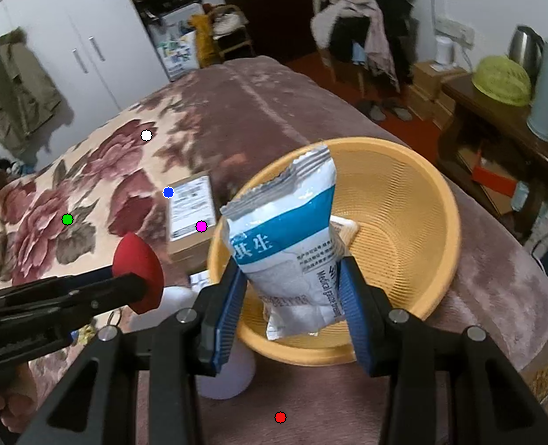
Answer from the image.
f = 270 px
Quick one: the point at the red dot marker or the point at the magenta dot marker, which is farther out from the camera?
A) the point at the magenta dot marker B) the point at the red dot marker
A

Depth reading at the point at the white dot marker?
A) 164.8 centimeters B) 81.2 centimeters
B

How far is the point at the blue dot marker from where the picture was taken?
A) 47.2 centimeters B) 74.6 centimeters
A

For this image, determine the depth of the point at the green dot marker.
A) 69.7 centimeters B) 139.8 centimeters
A

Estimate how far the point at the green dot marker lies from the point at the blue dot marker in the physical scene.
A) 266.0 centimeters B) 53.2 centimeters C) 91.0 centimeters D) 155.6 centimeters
B

